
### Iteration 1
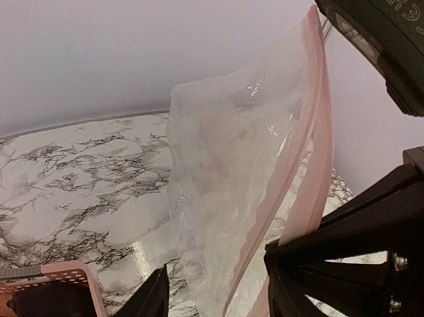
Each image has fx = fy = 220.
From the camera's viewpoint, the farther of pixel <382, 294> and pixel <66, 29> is pixel <66, 29>.
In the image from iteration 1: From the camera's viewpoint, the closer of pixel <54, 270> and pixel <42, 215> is pixel <54, 270>.

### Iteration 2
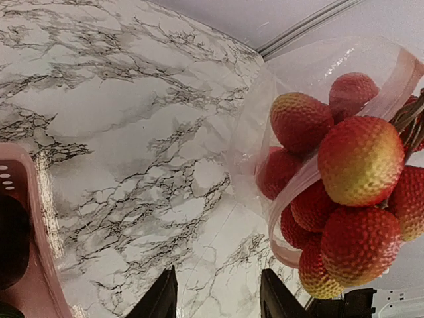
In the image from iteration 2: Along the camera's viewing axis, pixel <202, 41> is 17.4 inches out.
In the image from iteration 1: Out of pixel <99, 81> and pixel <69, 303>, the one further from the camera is pixel <99, 81>.
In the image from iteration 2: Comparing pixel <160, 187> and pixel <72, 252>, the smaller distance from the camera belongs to pixel <72, 252>.
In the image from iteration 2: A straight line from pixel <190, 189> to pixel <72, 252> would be 6.6 inches long.
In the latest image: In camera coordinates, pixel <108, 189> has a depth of 8.4 inches.
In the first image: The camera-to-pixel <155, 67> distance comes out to 18.4 inches.
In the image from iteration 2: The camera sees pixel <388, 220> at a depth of 2.4 inches.
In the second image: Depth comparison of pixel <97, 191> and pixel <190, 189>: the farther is pixel <190, 189>.
